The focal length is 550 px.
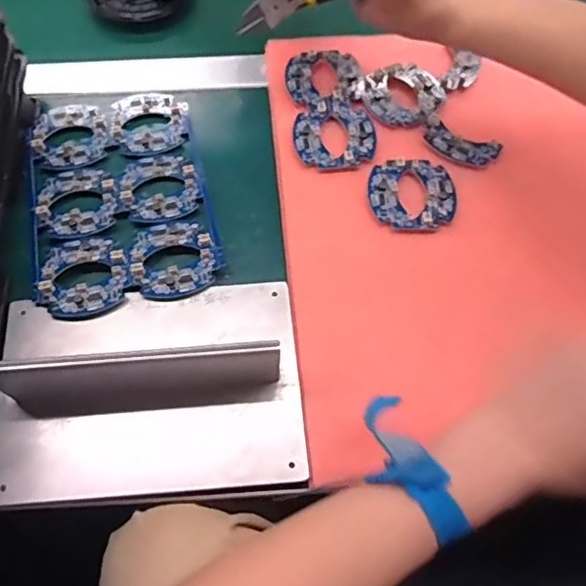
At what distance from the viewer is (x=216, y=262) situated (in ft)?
1.31

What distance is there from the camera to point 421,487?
0.29 metres

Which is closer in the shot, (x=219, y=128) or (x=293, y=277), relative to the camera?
(x=293, y=277)

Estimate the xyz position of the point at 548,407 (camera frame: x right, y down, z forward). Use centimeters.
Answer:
(13.8, 6.2, 30.4)

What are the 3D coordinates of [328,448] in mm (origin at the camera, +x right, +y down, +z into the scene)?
(22, 98, 344)

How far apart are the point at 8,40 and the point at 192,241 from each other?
0.772 feet

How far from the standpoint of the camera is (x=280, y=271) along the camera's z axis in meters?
0.41

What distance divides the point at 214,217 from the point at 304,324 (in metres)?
0.12

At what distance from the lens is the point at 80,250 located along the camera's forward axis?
398 millimetres

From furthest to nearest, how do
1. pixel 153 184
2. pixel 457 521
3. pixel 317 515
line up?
1. pixel 153 184
2. pixel 317 515
3. pixel 457 521

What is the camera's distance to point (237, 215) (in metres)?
0.43

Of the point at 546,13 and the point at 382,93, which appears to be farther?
the point at 382,93

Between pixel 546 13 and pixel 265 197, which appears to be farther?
pixel 265 197

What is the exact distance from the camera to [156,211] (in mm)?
422

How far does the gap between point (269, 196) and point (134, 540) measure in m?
0.27

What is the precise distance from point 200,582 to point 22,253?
0.28m

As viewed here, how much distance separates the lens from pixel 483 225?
1.394ft

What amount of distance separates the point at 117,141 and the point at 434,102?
26.4 centimetres

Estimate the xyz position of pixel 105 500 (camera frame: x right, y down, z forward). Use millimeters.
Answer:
(-117, 129, 331)

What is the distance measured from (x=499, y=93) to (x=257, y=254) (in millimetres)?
245

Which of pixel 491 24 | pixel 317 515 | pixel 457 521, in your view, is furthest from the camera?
pixel 491 24

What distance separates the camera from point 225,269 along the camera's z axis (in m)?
0.41

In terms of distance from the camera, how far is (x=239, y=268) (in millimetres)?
407
